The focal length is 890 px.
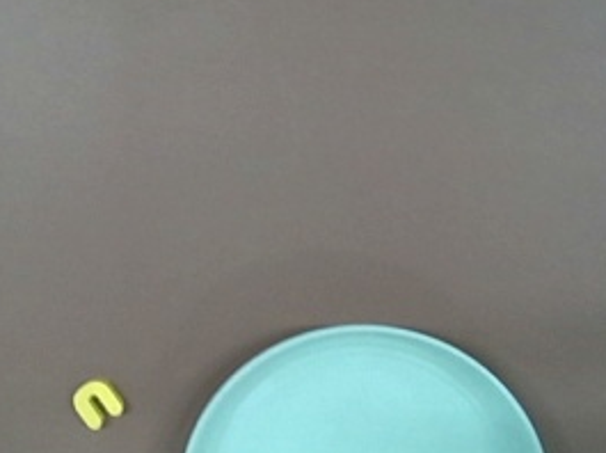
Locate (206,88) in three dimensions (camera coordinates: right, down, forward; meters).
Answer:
(-0.053, -0.075, 0.477)

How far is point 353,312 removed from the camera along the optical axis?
1.610 feet

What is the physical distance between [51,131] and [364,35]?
0.178 metres

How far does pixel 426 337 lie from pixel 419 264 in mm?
42

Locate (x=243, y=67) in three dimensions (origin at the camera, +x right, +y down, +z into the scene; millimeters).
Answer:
(-33, -86, 476)

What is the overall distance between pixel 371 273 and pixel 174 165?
122 mm

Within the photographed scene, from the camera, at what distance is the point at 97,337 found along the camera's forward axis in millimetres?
491

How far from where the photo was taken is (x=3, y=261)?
486 mm

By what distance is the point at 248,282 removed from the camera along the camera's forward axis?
0.489m

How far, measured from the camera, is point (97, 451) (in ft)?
1.636

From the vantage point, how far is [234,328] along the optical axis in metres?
0.491

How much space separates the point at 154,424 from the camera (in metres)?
0.497

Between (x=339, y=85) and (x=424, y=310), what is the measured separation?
0.130 metres

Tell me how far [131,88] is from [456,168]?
18.1cm

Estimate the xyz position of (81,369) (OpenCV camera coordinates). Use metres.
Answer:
(-0.126, 0.081, 0.493)

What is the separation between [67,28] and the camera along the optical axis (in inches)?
18.61

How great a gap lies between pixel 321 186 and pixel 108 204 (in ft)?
0.385

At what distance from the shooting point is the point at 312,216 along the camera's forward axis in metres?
0.485
